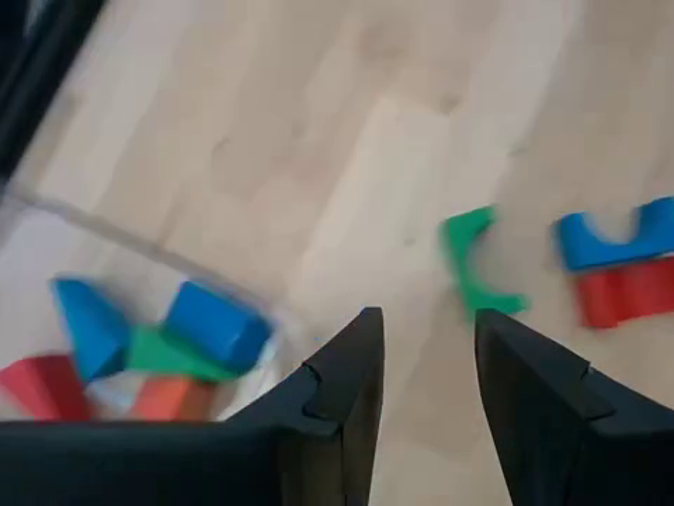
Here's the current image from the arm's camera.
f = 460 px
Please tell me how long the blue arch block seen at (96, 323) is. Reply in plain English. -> Maybe 5.8 cm.
